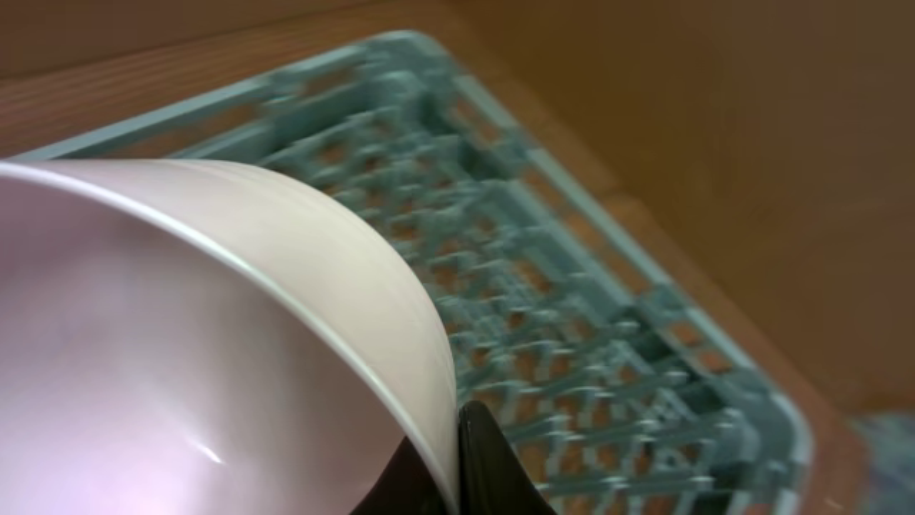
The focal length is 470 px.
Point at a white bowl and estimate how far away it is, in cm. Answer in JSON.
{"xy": [226, 371], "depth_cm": 13.8}
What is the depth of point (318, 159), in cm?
41.2
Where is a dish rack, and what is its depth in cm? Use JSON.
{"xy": [652, 428], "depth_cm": 41.2}
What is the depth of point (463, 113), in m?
0.425
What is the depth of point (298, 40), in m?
0.508
